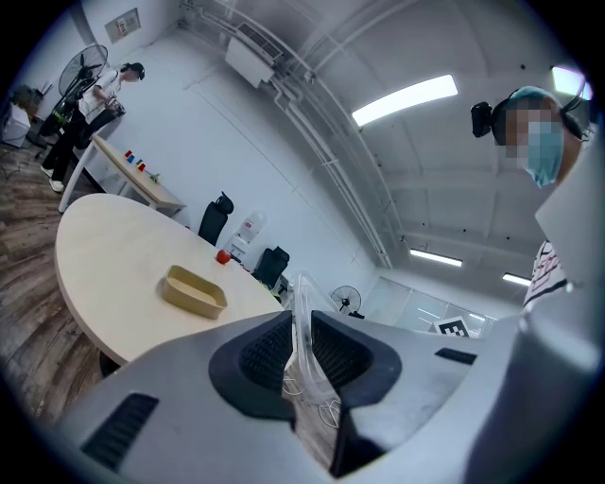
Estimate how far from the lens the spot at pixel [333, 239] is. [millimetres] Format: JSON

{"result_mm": 3425}

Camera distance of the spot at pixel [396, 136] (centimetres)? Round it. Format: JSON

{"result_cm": 211}

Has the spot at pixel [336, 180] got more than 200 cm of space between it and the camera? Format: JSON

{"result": true}

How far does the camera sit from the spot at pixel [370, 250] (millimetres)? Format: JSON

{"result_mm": 4393}

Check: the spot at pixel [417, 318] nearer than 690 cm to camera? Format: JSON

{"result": true}

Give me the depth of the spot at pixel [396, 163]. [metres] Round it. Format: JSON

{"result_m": 2.63}

